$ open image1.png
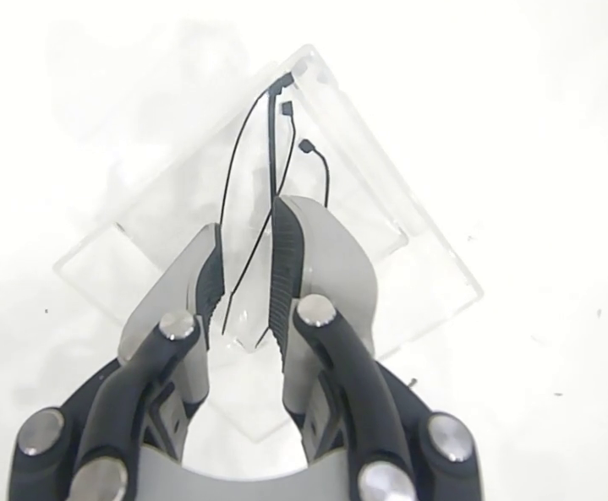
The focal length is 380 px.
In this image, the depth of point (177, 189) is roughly 13.5 centimeters.
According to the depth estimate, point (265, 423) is 19.0 centimeters from the camera.
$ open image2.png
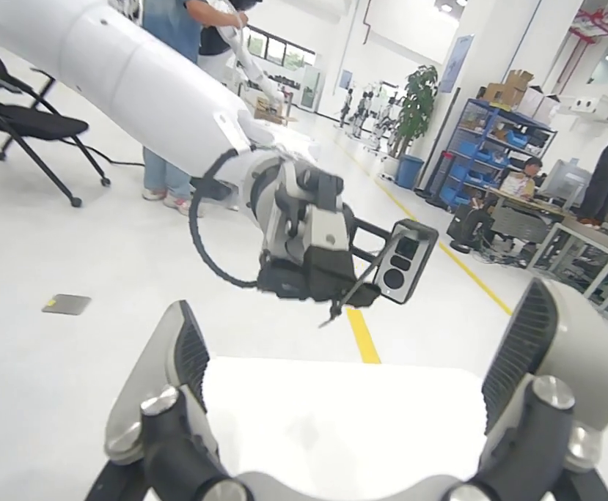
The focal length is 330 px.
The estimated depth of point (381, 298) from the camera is 212.1 centimeters.
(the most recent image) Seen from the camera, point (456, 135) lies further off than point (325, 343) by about 299.7 centimeters.
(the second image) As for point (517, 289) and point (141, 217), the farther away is point (517, 289).
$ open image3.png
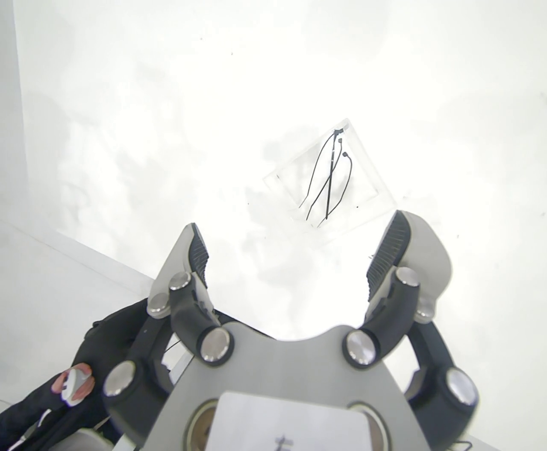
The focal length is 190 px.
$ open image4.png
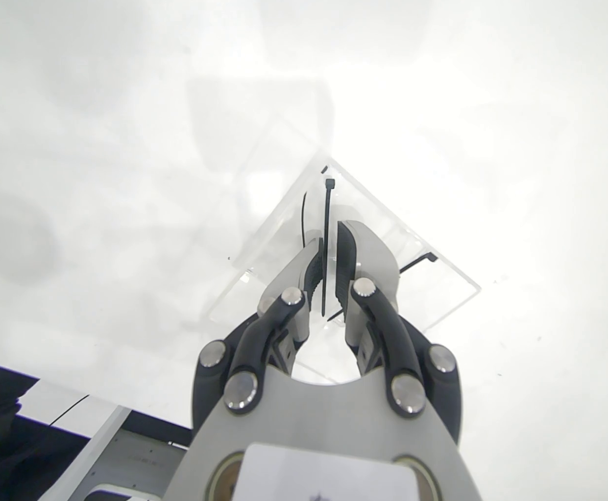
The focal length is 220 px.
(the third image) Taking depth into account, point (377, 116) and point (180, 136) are 21.5 centimeters apart.
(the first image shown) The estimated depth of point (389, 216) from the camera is 15.6 centimeters.
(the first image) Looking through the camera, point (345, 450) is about 6.7 centimeters away.
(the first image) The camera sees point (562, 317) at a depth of 19.3 centimeters.
